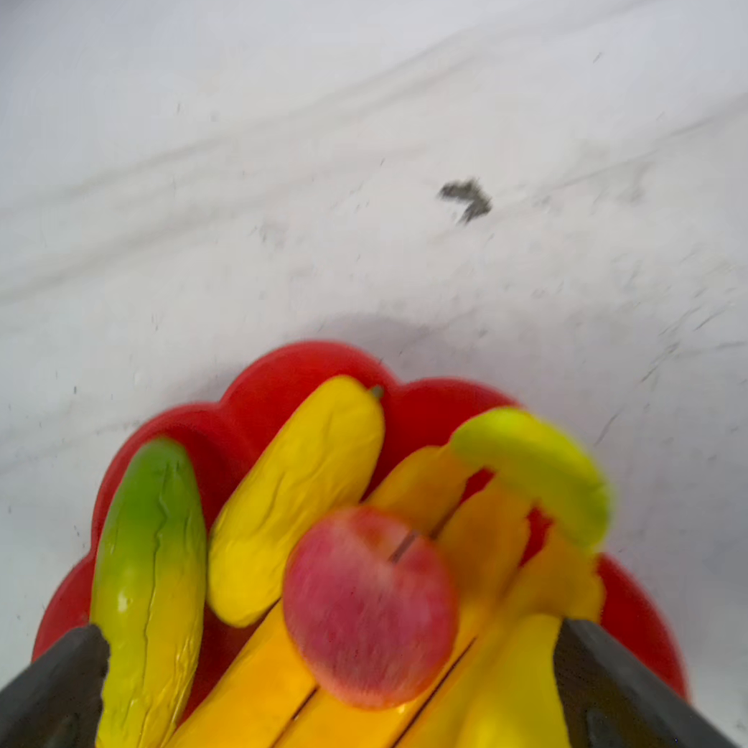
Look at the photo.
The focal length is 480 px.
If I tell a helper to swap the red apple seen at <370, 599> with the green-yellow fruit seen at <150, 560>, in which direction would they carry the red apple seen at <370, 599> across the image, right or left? left
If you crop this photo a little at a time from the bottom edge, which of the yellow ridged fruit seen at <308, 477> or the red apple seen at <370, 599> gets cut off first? the red apple
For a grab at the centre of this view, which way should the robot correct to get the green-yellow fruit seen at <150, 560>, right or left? left
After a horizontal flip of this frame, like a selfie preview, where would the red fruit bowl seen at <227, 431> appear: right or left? right
